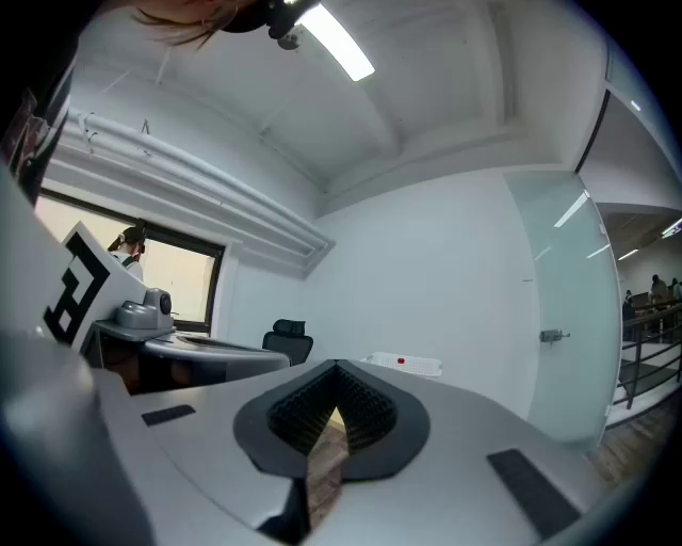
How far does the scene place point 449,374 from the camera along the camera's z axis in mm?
1031

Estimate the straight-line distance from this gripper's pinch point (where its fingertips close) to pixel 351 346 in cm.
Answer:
161.0

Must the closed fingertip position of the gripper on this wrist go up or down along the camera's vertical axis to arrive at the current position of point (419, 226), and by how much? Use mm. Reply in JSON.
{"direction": "up", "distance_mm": 550}

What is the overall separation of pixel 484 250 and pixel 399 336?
1.059 m

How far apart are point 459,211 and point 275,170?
223.1 cm

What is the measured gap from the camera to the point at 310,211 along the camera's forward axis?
7.457 feet

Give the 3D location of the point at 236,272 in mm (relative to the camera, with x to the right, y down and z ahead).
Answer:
(-1041, -46, 1445)

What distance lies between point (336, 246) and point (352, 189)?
1002 mm

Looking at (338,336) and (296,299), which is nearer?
(338,336)

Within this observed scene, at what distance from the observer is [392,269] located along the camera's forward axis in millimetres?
1520

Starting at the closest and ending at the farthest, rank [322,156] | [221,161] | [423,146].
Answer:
[221,161]
[423,146]
[322,156]

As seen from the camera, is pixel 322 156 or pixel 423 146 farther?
pixel 322 156

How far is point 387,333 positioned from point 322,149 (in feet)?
8.333

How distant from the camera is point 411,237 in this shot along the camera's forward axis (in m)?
1.476

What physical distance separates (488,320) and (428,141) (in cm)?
232.5

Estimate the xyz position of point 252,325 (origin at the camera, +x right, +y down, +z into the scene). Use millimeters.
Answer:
(-923, 509, 1524)

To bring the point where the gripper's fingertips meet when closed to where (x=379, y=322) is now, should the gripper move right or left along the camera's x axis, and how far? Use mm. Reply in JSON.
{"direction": "right", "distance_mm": 381}

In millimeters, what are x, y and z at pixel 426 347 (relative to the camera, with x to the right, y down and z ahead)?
(721, 585, 1191)

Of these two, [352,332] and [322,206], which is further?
[322,206]

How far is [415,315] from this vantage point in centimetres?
131.2

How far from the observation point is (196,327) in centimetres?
124.9

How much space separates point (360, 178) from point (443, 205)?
4.371 feet

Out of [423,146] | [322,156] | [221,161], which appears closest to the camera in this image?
[221,161]

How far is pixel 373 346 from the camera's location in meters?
1.447

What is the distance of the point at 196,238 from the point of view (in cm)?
129.1

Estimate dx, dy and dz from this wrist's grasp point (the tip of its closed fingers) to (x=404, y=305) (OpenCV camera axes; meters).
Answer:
(0.584, 0.204, 1.278)

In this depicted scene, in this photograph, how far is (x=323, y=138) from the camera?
1.819 m
